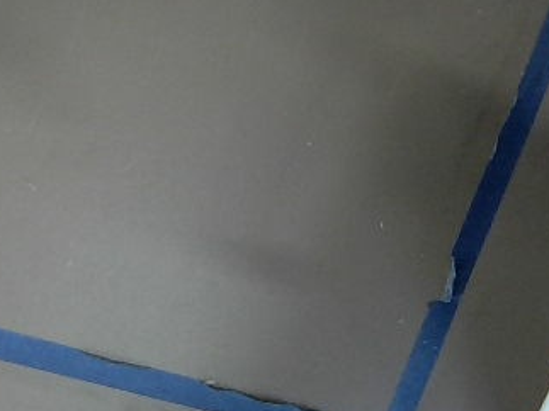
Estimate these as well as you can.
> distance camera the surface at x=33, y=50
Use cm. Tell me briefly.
From the viewpoint of this photo, the surface at x=33, y=50 is 22.8 centimeters away.
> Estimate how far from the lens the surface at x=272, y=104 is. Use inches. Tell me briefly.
The z-distance from the camera to the surface at x=272, y=104 is 9.7 inches.
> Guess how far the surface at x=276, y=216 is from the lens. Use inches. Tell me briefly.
The surface at x=276, y=216 lies at roughly 10.1 inches from the camera.
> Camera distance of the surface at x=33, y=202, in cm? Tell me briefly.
From where the picture was taken, the surface at x=33, y=202 is about 24.1 centimeters away.
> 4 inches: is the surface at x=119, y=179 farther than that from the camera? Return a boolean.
true
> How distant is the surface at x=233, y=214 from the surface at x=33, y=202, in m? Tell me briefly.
Between the surface at x=33, y=202 and the surface at x=233, y=214, the distance is 0.063 meters.
